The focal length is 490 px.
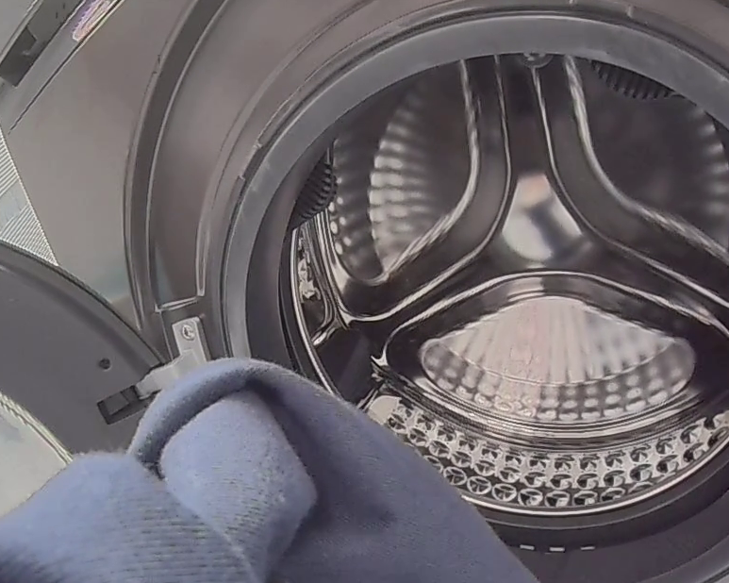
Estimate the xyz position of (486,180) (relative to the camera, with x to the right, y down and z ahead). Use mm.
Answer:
(121, -107, 488)

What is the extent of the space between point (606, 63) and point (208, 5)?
0.18m

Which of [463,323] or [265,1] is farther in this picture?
[463,323]

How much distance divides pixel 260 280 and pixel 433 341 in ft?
1.09

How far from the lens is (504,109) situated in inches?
18.05

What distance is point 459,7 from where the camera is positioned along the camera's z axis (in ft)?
0.59

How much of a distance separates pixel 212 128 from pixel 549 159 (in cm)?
32.9

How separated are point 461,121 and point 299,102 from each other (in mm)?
303

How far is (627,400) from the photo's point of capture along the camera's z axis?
47.8 cm

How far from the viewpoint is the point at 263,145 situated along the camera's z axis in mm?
235

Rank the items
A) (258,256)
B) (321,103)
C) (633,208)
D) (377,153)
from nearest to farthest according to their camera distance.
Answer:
1. (321,103)
2. (258,256)
3. (633,208)
4. (377,153)

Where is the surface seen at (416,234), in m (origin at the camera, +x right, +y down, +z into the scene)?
(0.057, -0.061, 0.544)

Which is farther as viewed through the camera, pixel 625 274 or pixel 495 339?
pixel 495 339

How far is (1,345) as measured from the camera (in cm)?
23.5

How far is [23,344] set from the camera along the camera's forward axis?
24.2cm

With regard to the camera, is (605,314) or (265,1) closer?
(265,1)

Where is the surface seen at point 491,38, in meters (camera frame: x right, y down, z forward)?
(0.052, -0.095, 0.181)

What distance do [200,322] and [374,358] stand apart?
1.077 feet

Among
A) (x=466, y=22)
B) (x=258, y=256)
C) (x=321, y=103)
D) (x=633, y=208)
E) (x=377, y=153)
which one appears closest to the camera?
(x=466, y=22)

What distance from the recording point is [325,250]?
23.20 inches

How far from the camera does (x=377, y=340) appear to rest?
60.1cm

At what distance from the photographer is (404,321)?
58.7 centimetres

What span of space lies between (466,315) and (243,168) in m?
0.37
